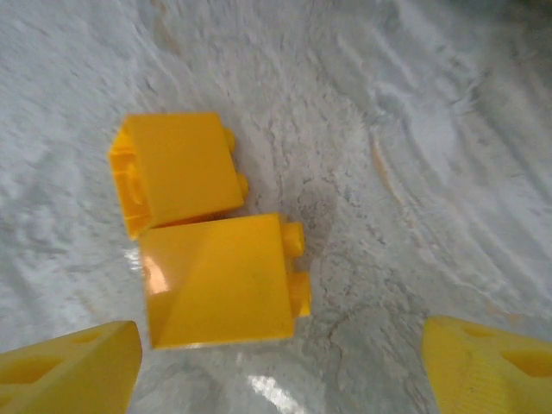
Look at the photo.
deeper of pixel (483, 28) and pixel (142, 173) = pixel (483, 28)
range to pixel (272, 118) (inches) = 4.7
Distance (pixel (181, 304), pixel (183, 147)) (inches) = 1.8
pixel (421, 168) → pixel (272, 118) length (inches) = 2.1
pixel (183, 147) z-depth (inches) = 3.9
